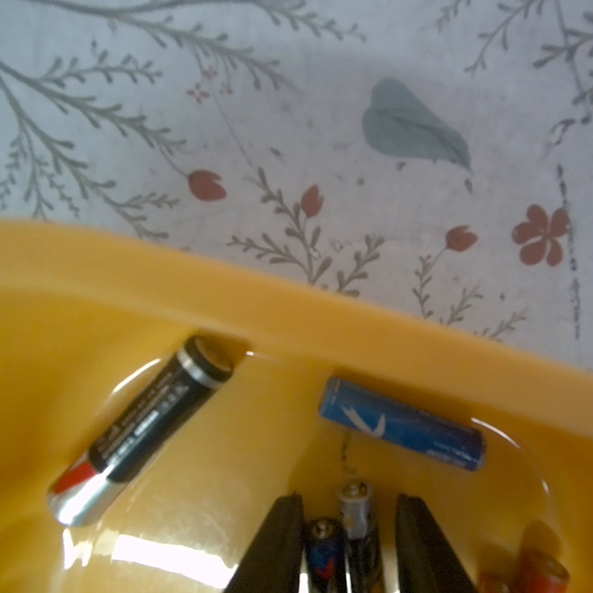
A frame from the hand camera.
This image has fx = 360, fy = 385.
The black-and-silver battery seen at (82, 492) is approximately 0.5 in in width.
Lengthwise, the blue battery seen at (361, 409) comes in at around 1.7 in.
